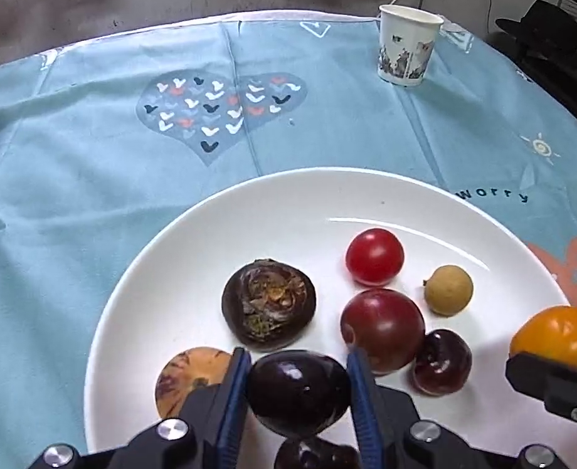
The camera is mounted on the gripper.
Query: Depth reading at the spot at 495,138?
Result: 13.3 inches
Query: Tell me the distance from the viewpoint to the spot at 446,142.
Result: 12.8 inches
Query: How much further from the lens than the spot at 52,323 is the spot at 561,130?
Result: 6.4 inches
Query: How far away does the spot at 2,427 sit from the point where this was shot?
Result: 5.7 inches
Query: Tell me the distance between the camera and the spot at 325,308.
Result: 8.0 inches
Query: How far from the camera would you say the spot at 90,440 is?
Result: 4.9 inches
